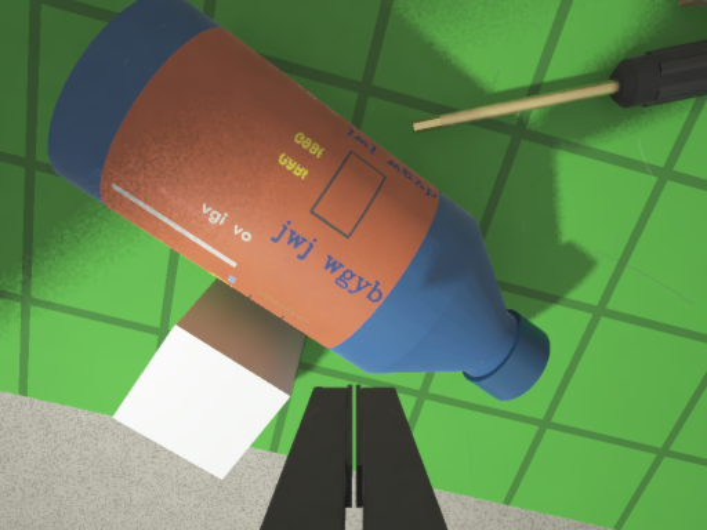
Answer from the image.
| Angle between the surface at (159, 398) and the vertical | 90° |
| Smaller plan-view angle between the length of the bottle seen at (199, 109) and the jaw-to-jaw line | 36° |
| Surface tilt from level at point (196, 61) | 45° |
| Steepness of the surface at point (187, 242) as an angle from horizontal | 38° |
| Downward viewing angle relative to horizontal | 71° |
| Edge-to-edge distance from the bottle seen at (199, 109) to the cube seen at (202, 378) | 0.020 m |
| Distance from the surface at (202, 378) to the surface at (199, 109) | 0.089 m |
